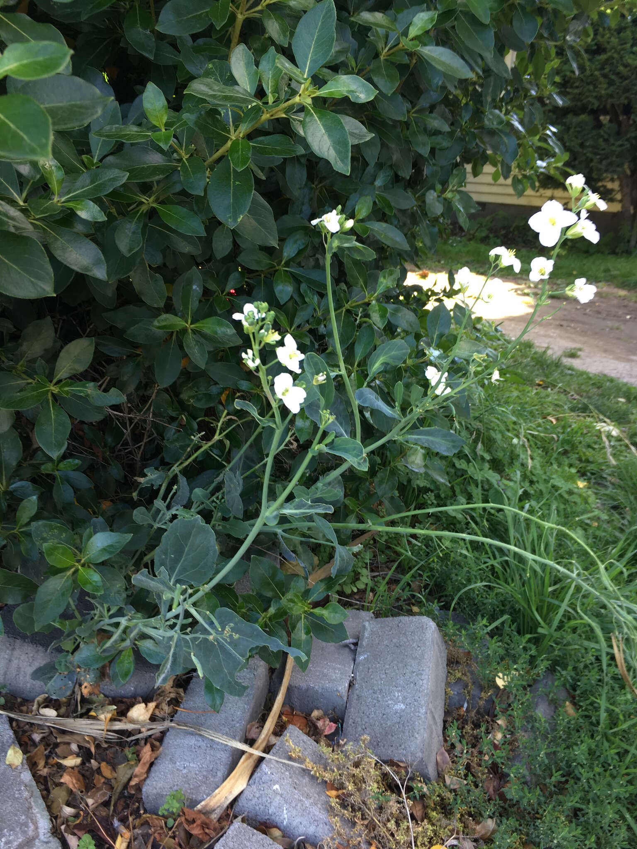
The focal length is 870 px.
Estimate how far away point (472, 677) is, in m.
1.17
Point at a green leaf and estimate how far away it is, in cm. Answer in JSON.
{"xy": [67, 100], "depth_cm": 68.8}
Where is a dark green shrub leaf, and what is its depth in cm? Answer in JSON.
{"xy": [52, 598], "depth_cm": 84.6}
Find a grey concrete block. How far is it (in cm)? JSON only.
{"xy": [399, 691], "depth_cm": 107.5}
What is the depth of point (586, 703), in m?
1.09
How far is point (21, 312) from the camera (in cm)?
94.4
